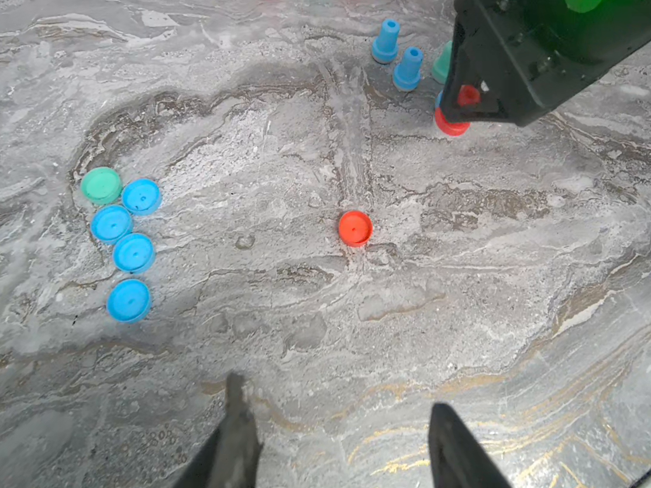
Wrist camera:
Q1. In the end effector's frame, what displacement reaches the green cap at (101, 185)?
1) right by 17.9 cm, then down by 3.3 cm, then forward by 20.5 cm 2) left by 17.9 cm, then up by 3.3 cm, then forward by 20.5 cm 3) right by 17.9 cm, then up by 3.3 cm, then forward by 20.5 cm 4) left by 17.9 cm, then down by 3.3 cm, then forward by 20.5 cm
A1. 4

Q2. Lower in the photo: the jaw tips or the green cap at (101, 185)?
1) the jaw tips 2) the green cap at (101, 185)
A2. 1

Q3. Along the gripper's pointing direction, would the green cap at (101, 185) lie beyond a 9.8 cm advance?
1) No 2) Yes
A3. 2

